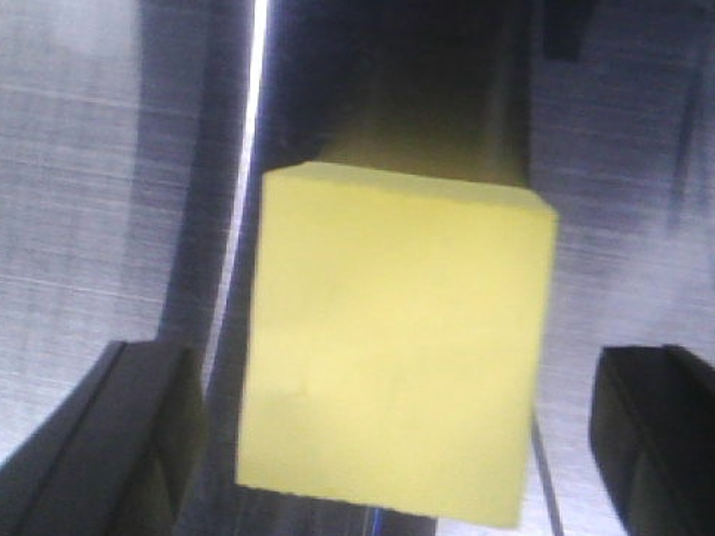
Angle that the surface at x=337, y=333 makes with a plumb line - 88 deg
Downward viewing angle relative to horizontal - 76 deg
